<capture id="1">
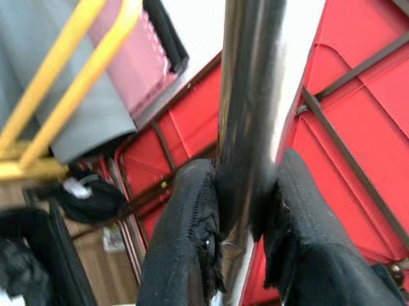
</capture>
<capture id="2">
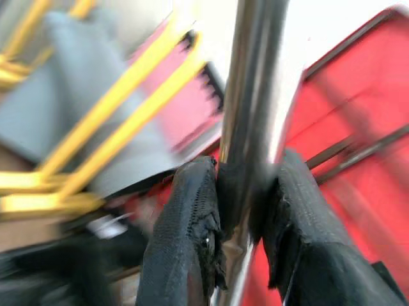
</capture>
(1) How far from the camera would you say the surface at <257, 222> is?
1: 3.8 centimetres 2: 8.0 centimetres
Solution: 2
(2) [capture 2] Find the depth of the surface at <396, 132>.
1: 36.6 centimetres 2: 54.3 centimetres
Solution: 2
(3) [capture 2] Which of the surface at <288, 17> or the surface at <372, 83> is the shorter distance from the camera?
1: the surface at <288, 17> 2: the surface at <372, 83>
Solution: 1
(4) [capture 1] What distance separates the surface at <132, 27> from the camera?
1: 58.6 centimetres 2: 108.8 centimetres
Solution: 1
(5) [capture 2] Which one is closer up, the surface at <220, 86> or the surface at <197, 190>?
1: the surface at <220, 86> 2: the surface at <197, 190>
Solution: 2
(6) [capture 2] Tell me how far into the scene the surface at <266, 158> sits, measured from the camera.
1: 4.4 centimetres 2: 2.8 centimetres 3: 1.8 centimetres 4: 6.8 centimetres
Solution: 4
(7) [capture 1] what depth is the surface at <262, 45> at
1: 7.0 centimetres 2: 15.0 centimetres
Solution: 1
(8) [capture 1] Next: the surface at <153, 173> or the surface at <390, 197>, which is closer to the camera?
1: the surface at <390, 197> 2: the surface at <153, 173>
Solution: 1
